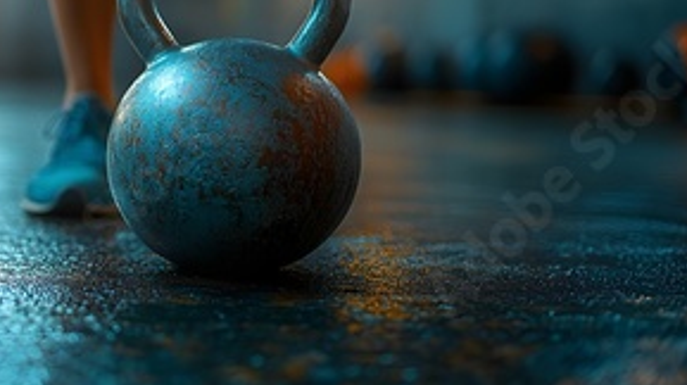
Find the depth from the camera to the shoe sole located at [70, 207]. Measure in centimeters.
The shoe sole located at [70, 207] sits about 175.0 centimeters away.
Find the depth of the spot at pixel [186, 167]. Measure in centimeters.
The spot at pixel [186, 167] sits about 136.1 centimeters away.
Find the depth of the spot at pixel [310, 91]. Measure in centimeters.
The spot at pixel [310, 91] sits about 137.8 centimeters away.
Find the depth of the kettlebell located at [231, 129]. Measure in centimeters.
The kettlebell located at [231, 129] sits about 135.5 centimeters away.
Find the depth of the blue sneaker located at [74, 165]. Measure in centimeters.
The blue sneaker located at [74, 165] sits about 177.4 centimeters away.
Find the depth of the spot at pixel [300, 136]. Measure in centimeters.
The spot at pixel [300, 136] sits about 136.1 centimeters away.
